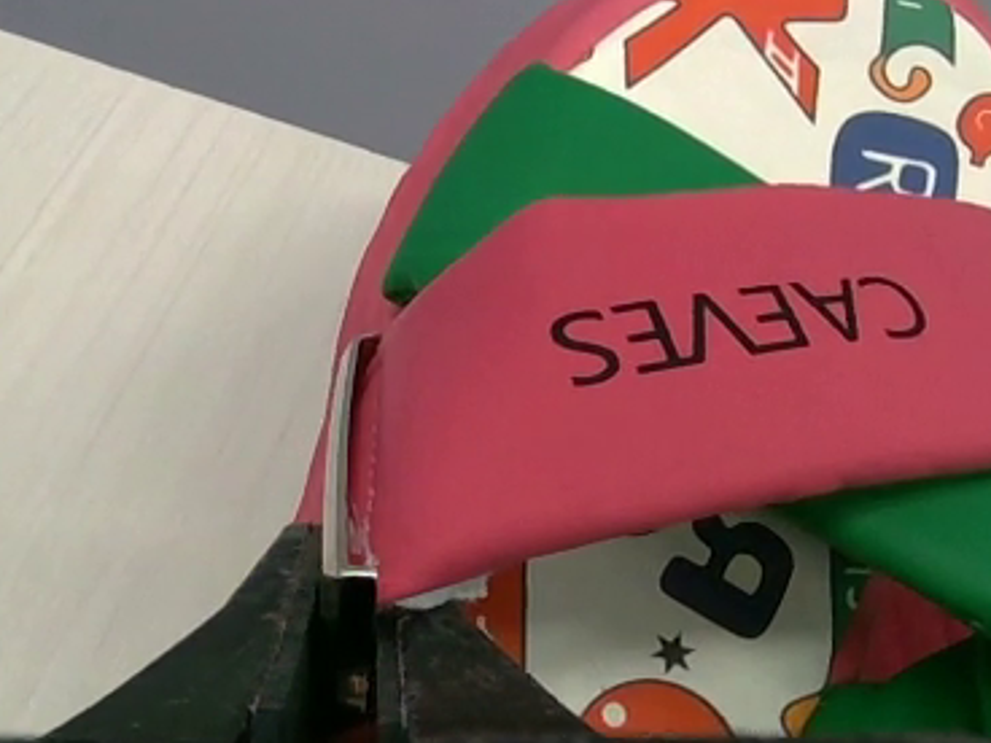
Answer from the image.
Prompt: Moving forward 10 cm along where it's aimed, does the hand stay short of the flip-flop at <871, 79>? Yes or no?
Response: no

Prompt: So if I just push forward from here, do I pass within 3.6 cm of the flip-flop at <871, 79>? Yes or no?
Response: no

